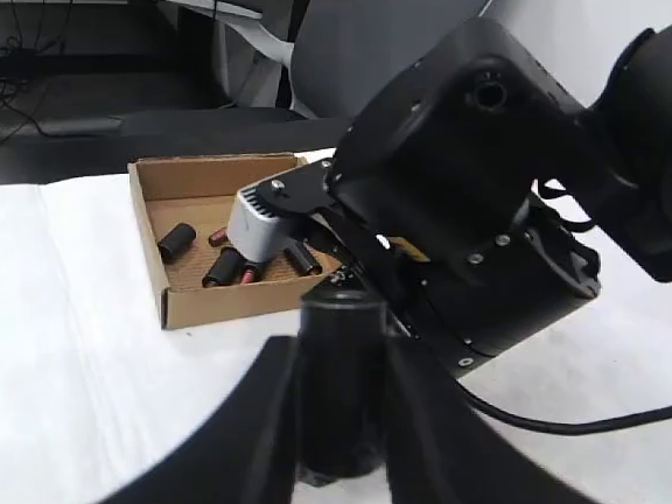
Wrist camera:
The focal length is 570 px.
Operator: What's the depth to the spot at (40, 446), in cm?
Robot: 32.2 cm
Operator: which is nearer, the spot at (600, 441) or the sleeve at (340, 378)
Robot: The sleeve at (340, 378)
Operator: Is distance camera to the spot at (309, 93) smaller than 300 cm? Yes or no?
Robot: Yes
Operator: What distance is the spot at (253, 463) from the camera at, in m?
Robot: 0.073 m
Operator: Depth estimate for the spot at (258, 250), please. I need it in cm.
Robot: 24.8 cm
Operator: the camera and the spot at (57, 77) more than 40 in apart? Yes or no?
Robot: Yes
